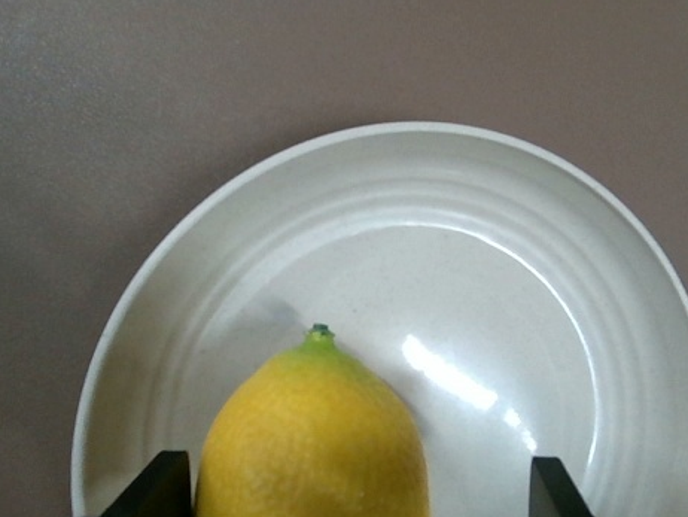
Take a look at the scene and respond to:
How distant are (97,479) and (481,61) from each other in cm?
17.6

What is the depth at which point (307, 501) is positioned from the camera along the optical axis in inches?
5.14

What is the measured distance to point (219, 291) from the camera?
0.579ft

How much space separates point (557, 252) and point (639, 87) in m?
0.076

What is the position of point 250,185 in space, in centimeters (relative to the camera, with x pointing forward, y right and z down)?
(16.3, -2.5, -2.0)

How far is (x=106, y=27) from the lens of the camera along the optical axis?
18.3cm

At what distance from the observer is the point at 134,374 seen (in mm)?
166

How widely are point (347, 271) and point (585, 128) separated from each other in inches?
4.07

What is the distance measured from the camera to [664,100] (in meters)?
0.209

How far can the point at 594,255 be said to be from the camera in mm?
188

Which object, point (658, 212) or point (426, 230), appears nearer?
point (426, 230)

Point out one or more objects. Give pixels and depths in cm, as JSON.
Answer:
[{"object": "lemon", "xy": [311, 490], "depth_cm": 13.1}]

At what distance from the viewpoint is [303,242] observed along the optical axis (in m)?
0.181

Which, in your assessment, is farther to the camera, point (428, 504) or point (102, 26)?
point (102, 26)

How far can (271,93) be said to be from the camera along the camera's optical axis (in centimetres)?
19.0

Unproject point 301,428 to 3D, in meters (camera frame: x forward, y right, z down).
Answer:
(0.139, -0.010, 0.041)

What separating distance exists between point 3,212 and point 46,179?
1.5cm
